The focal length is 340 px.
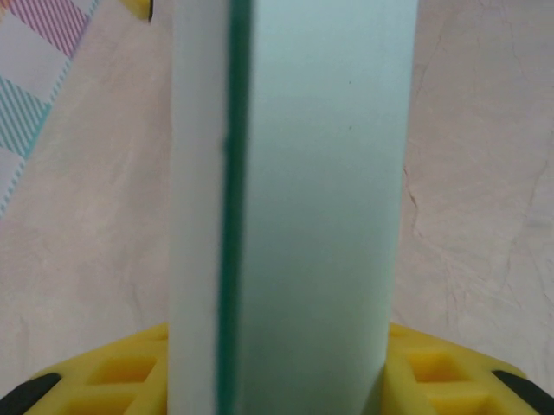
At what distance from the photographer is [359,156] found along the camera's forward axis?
2.15 inches

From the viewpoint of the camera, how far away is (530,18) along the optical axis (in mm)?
222

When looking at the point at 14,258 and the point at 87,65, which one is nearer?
the point at 14,258

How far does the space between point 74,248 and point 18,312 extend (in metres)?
0.085

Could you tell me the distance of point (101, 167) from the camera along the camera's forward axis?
363 mm

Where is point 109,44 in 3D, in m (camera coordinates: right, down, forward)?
(-0.223, -0.226, 0.463)

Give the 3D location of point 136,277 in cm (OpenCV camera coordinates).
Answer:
(-11.4, 5.8, 28.3)

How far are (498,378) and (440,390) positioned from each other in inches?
0.49

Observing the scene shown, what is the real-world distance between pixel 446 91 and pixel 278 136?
8.82 inches

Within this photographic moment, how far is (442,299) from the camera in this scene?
184mm

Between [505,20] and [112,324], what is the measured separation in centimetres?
36.9

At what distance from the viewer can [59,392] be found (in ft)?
0.185

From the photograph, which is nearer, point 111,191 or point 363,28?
point 363,28

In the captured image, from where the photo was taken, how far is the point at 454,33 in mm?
242

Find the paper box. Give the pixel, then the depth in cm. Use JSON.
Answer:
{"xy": [303, 190], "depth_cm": 5.2}

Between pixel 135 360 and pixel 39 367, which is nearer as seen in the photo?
pixel 135 360

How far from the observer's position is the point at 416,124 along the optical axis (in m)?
0.228

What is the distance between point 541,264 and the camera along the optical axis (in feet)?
0.561
